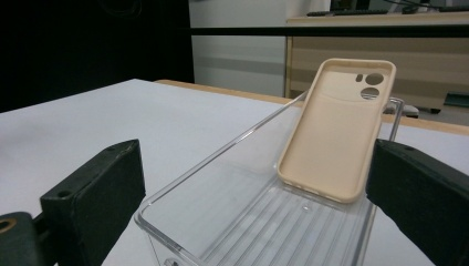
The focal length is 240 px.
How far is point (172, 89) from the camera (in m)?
0.59
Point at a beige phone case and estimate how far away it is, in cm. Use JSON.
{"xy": [327, 152], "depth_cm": 24.1}
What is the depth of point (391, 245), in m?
0.17
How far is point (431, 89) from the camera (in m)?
1.14
